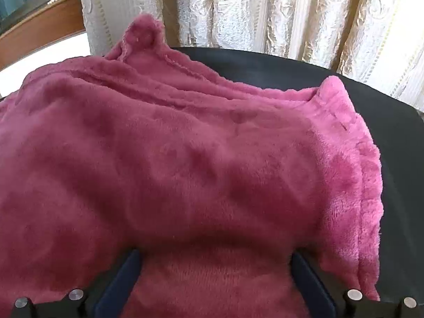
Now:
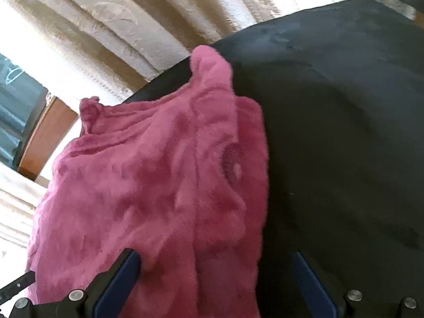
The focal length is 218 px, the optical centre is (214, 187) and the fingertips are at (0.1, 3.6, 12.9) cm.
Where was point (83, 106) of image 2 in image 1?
[141, 24]
